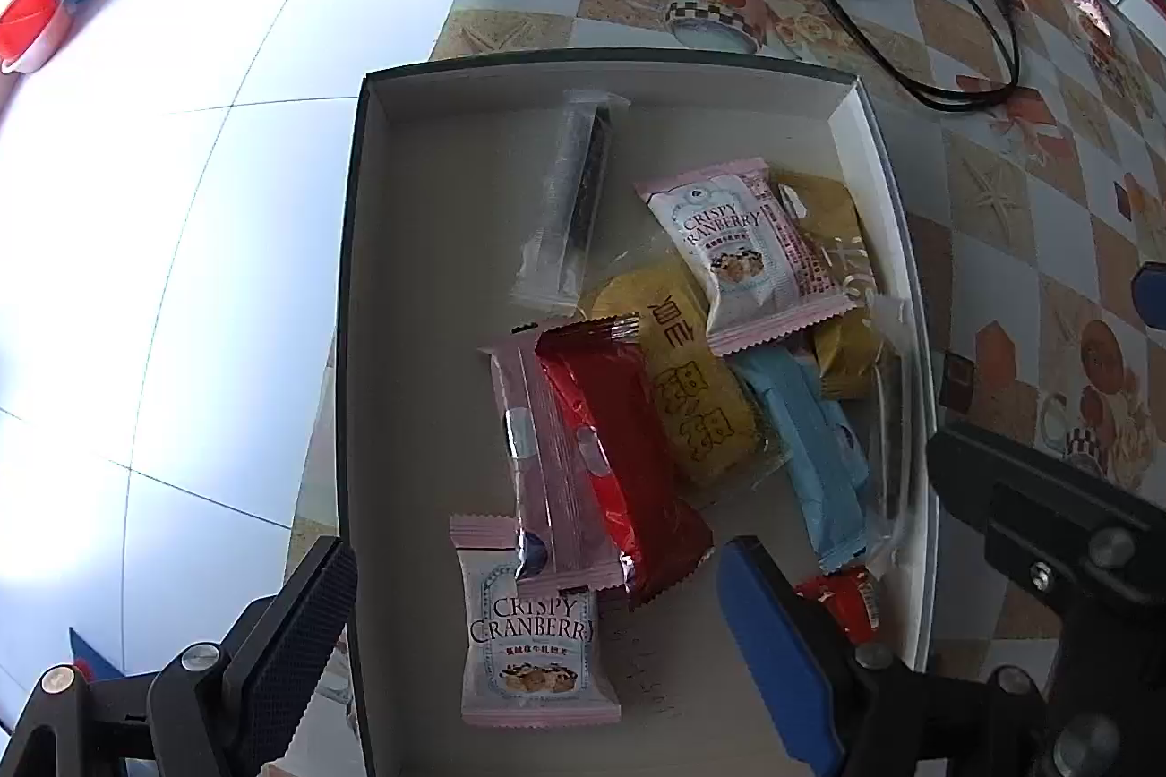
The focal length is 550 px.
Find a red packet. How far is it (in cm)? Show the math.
Location: (591, 364)
Edges: (581, 322), (672, 584)
Apparent size = √((672 - 581)² + (584 - 322)²) = 277 px
True size ≈ 9.3 cm
Depth = focal length × true size / apparent size = 550 × 9.3 / 277 = 18.5 cm
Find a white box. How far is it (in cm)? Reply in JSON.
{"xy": [451, 154], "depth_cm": 22.2}
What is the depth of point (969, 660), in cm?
18.6
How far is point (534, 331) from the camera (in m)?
0.206
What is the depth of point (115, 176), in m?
0.928
